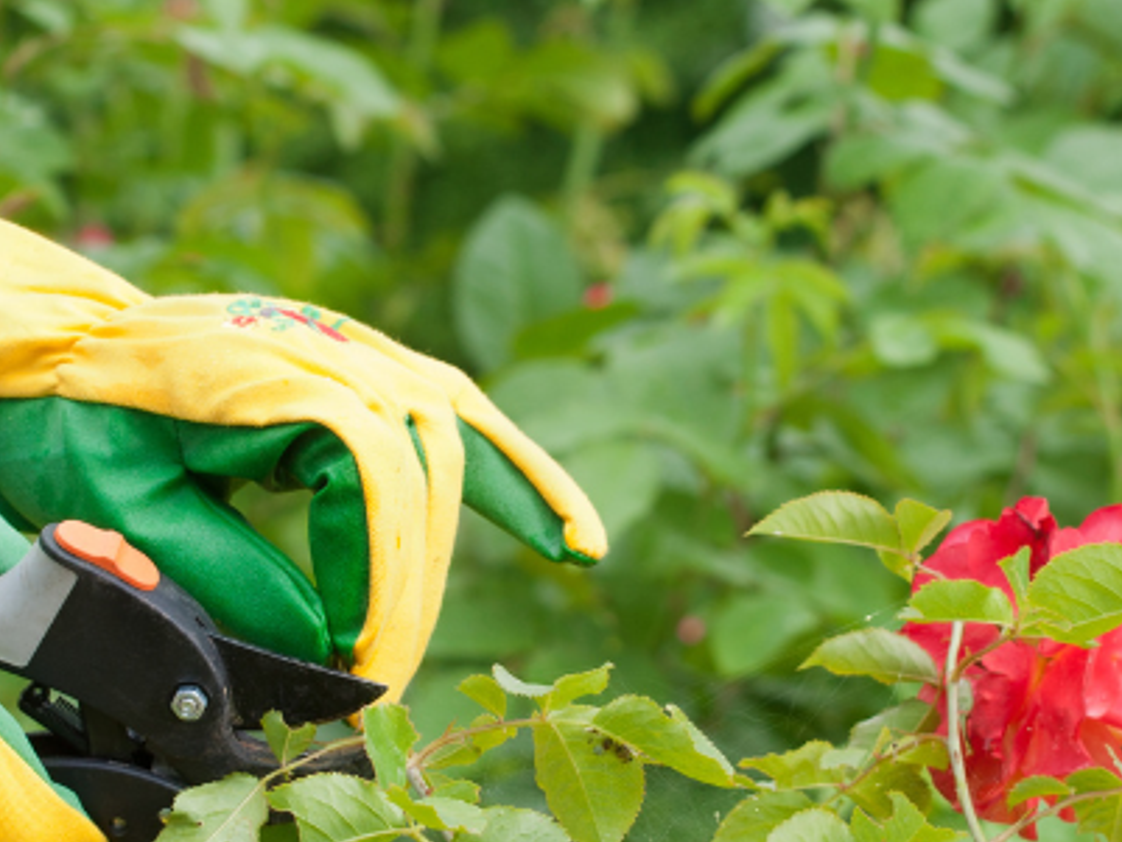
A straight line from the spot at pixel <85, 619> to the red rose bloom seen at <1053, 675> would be 9.2 inches long.
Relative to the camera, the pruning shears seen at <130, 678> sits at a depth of 20.8 inches.
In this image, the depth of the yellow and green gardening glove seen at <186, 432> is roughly 22.8 inches.
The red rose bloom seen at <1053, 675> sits 20.8 inches from the camera.
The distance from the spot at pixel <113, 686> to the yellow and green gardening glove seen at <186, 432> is 3.2 inches.
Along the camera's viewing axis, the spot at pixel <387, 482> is 21.5 inches out.
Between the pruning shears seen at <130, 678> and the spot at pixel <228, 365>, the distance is 3.5 inches.
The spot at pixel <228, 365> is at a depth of 22.2 inches.
